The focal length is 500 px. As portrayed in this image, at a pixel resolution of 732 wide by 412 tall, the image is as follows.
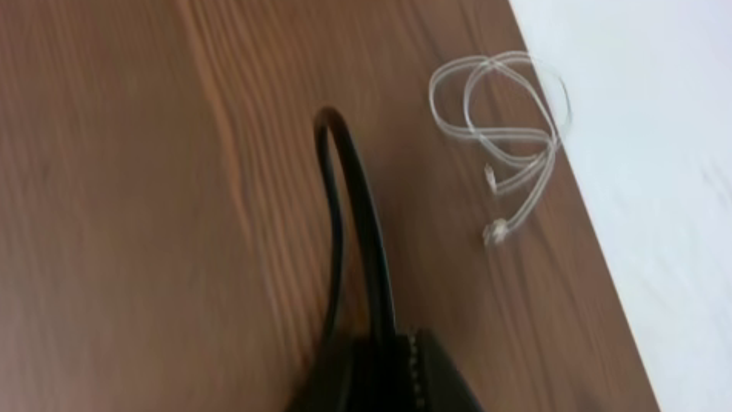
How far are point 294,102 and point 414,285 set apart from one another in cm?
17.0

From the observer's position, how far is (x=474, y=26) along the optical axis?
1.632 ft

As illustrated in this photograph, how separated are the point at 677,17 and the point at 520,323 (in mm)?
297

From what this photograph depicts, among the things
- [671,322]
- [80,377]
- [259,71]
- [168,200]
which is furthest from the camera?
[671,322]

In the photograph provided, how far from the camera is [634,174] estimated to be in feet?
1.548

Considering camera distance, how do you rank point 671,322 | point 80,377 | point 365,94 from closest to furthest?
point 80,377, point 365,94, point 671,322

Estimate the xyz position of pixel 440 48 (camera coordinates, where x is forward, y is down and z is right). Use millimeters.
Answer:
(468, -151, 72)

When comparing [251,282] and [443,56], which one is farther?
[443,56]

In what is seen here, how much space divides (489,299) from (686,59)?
0.267 meters

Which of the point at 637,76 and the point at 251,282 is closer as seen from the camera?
the point at 251,282

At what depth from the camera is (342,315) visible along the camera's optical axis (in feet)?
1.191

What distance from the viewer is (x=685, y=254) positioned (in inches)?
17.71

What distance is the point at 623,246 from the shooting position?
49.9 cm

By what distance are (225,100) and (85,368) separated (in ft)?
0.614

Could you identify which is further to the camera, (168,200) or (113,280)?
(168,200)

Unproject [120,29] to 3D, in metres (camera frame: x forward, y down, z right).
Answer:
(0.332, -0.117, -0.163)

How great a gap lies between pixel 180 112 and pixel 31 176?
9.4 centimetres

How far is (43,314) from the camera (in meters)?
0.282

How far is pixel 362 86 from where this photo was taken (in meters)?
0.415

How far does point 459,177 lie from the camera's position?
443 mm

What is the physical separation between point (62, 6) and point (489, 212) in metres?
0.360

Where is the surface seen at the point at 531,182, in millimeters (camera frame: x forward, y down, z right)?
(487, -24, 164)

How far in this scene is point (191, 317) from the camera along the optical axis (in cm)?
31.7
